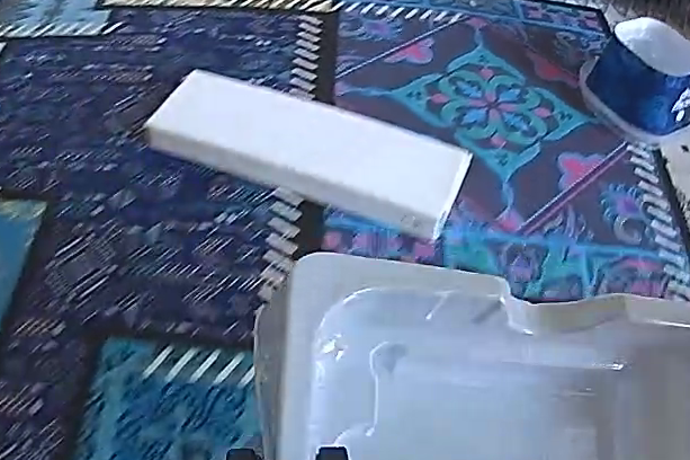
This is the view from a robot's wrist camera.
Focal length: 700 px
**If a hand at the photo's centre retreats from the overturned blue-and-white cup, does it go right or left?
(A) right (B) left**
B

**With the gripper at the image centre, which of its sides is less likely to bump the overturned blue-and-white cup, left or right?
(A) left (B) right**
A

